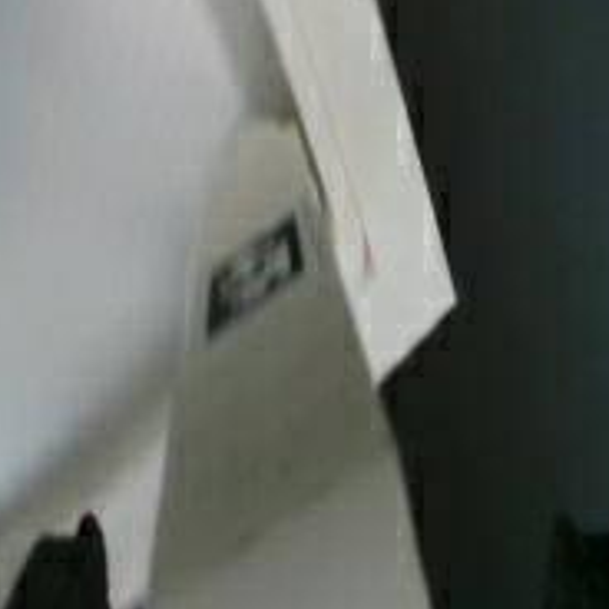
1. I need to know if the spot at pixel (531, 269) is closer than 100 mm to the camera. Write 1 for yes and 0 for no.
0
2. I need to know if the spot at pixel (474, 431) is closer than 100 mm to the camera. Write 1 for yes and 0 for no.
0
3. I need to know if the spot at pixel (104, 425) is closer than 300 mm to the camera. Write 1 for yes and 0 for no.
1
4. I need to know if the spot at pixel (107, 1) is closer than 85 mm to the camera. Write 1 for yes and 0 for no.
0
